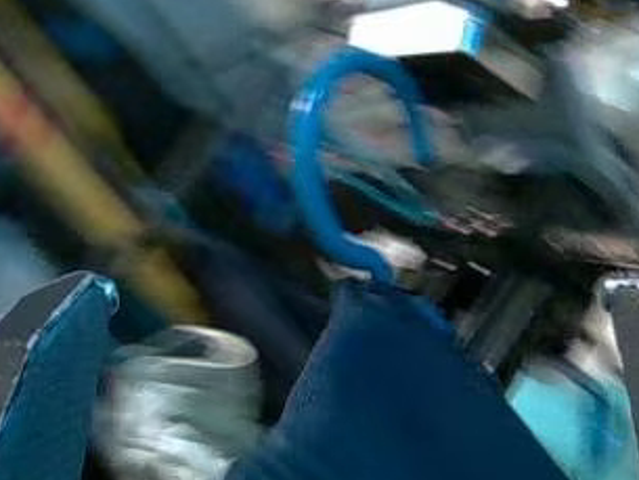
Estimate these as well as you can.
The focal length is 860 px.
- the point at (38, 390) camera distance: 83 mm
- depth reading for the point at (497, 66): 235 mm
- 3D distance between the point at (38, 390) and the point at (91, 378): 19 mm
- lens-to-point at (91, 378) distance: 102 mm
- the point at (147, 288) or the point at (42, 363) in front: the point at (42, 363)
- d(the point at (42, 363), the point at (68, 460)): 13 mm
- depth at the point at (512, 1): 239 mm
